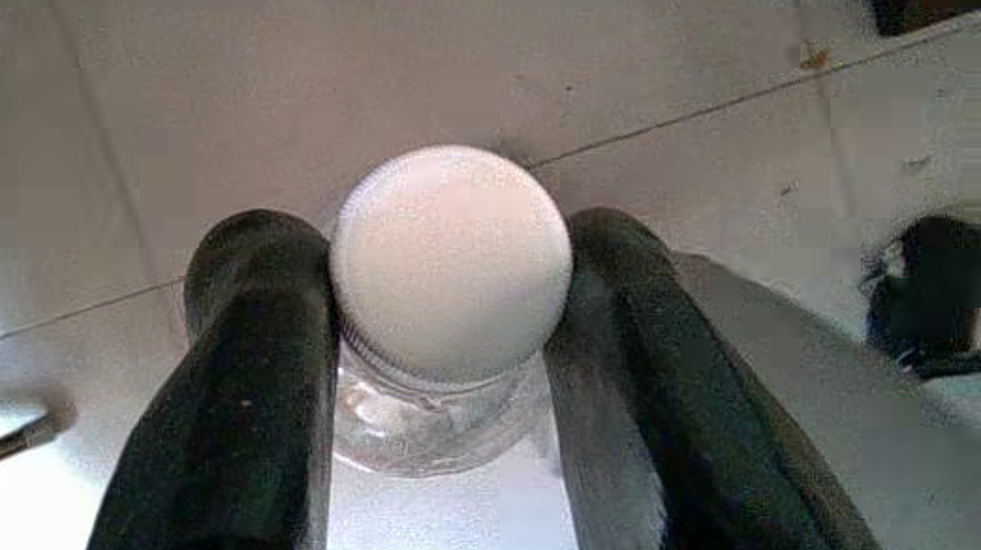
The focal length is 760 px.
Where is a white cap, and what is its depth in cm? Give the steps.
Position in the image: (451, 250)
Edges: (451, 147), (451, 387)
Apparent span = 387 - 147 = 240 px
True span ≈ 2.7 cm
Distance from the camera = focal length · true span / apparent span = 760 · 2.7 / 240 = 8.6 cm
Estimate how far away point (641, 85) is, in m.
0.598
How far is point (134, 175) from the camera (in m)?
0.657
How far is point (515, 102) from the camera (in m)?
0.610
